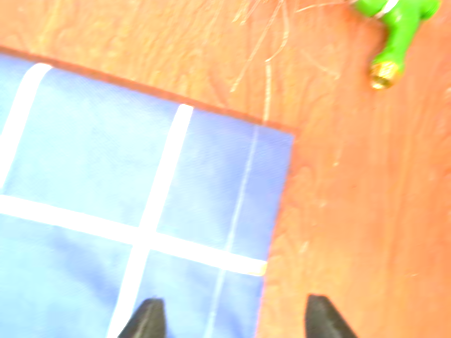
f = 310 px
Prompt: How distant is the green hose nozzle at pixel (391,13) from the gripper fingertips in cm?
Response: 29.0

